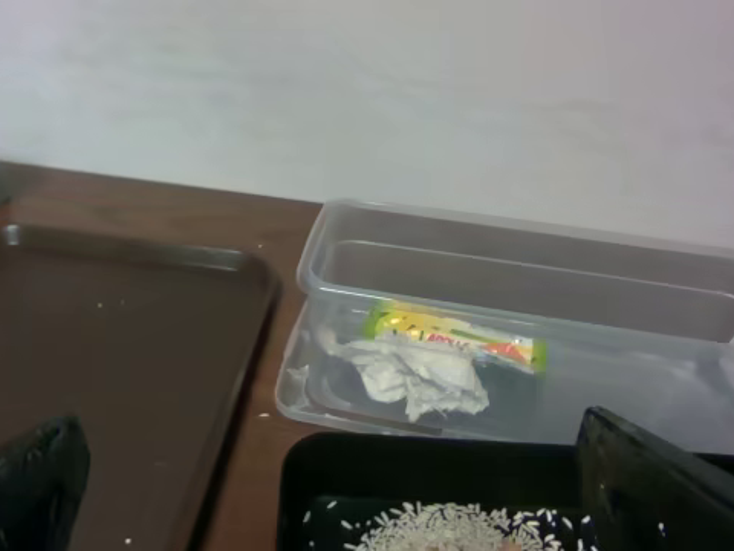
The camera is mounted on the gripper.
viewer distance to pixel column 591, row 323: 0.391 meters
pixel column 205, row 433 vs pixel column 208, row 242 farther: pixel column 208, row 242
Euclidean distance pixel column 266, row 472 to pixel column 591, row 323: 0.263 meters
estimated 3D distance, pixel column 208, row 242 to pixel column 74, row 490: 0.434 meters
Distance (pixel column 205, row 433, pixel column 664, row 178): 0.540 meters
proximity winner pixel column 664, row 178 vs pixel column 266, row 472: pixel column 266, row 472
